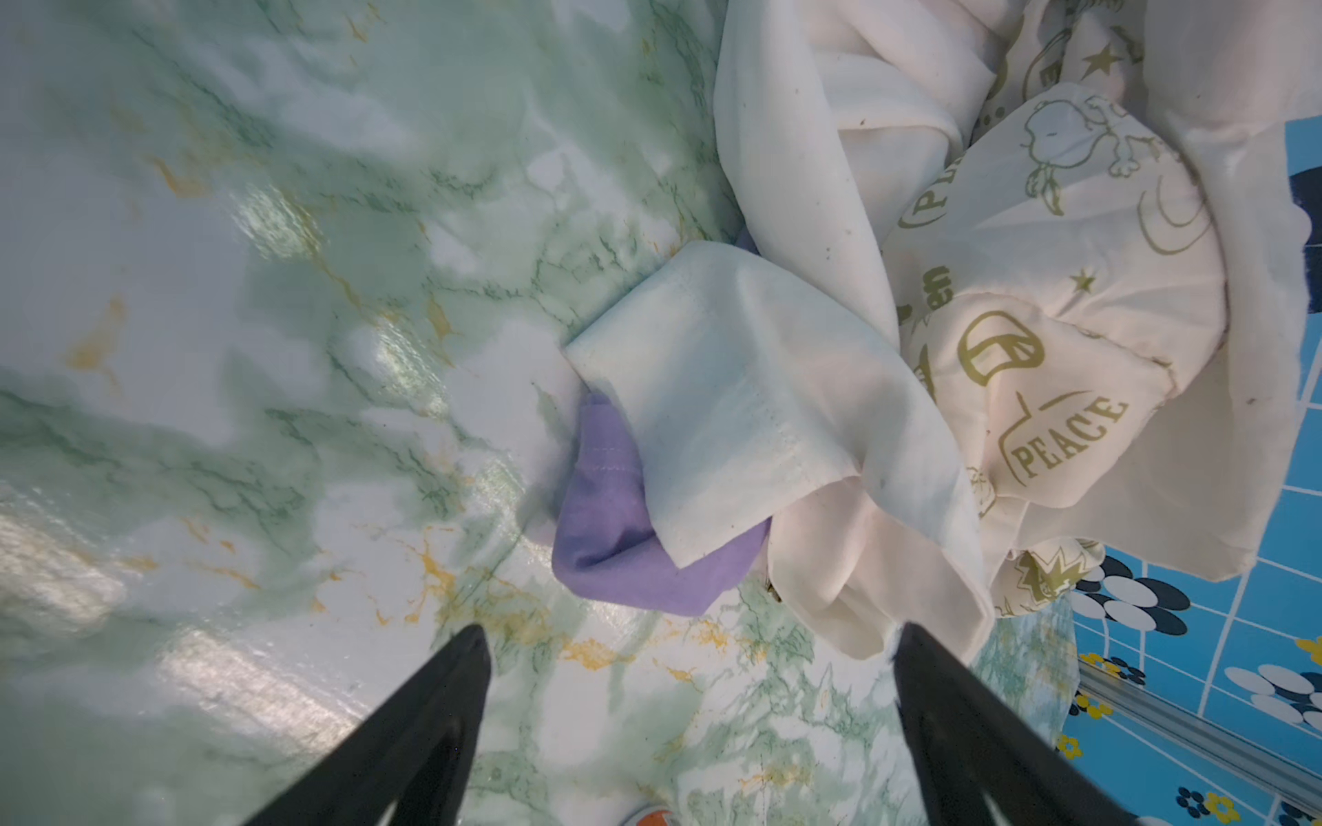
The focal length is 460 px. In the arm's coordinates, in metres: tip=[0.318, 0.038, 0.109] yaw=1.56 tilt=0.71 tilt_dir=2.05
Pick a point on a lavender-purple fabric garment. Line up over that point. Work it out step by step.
Lavender-purple fabric garment: pixel (613, 563)
Where the gripper would land: (522, 495)
Offset right in the image ≈ 0.019 m
Offset up in the image ≈ -0.018 m
Image right, in the arm's axes = (cos(yaw), sin(yaw)) = (cos(1.56), sin(1.56)) = (0.011, 1.000)
Image up, in the arm's axes = (-sin(yaw), cos(yaw)) = (-1.000, 0.011)
Move = offset right × image right + offset up × image up = 0.019 × (0.011, 1.000) + (-0.018) × (-1.000, 0.011) = (0.018, 0.019) m
Goal = tip + move = (0.318, 0.038) + (0.018, 0.019) = (0.336, 0.057) m
Distance to move = √(0.018² + 0.019²) = 0.026 m
Lined up already (within 0.02 m)? 0.026 ≥ 0.02, so no
